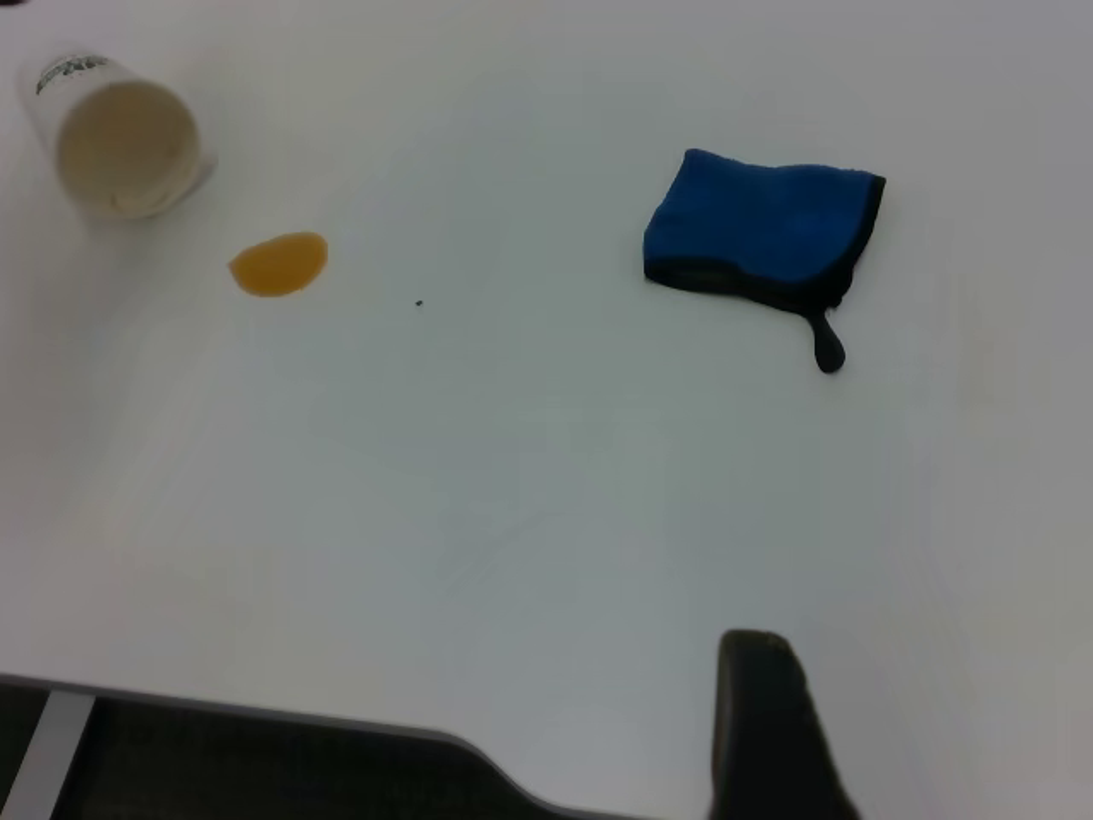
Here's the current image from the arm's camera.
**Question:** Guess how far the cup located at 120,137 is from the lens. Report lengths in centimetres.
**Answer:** I'd estimate 61.7 centimetres.

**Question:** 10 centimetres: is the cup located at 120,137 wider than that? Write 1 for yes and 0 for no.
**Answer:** 0

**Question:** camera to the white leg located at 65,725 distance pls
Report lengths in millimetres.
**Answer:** The white leg located at 65,725 sits about 599 millimetres away.

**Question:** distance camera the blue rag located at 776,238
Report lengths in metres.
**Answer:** The camera is 0.591 metres from the blue rag located at 776,238.

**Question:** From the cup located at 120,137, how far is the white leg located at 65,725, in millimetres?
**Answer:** About 342 millimetres apart.

